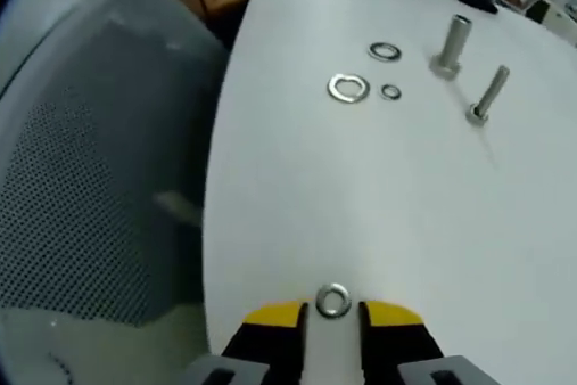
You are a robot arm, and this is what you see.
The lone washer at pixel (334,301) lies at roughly 12.4 cm from the camera.
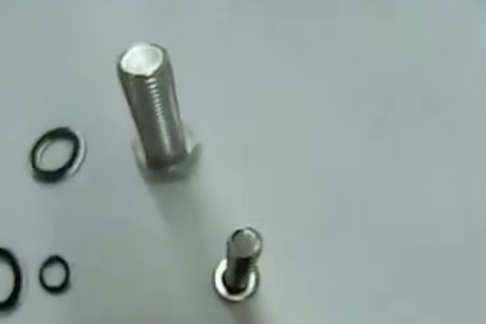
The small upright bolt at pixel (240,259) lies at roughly 9.1 cm from the camera.
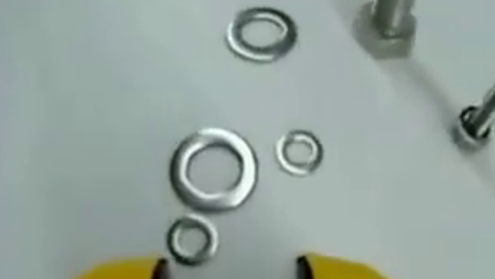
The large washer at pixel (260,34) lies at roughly 18.9 cm from the camera.
